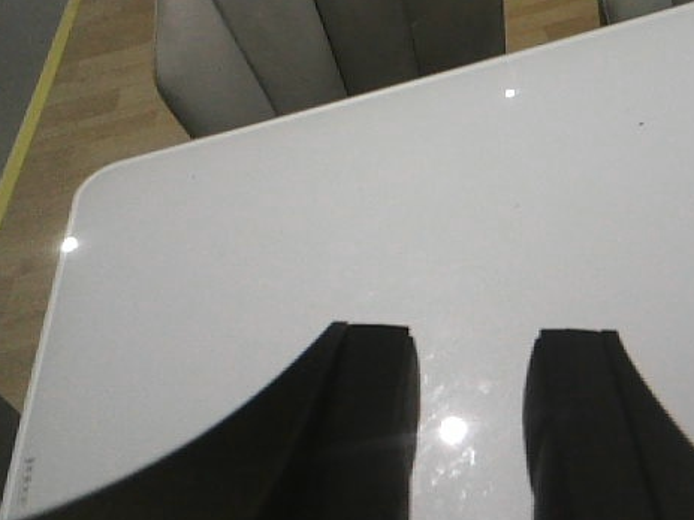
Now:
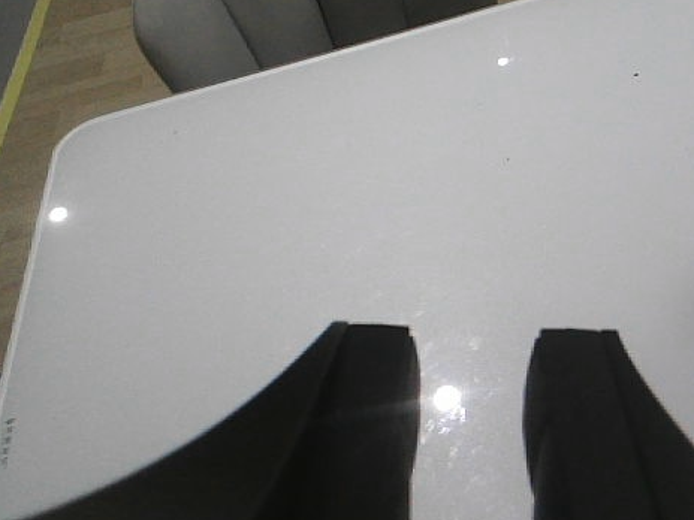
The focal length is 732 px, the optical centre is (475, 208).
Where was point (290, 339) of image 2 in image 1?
hidden
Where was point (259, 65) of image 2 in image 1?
[274, 108]
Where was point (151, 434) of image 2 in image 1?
hidden
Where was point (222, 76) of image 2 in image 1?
[238, 120]
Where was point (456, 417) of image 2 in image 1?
[467, 461]
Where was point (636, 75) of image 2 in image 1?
[641, 123]
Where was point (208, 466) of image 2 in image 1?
on the gripper
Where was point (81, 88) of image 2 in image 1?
[96, 125]
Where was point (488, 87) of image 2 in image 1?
[497, 134]
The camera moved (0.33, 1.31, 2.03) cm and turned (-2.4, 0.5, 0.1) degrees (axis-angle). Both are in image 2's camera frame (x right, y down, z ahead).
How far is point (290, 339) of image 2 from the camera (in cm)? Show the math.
Match in image 1: hidden, so can't triangulate
Depth ~ 60.6 cm
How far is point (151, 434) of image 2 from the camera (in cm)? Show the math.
Match in image 1: hidden, so can't triangulate
Depth ~ 57.0 cm
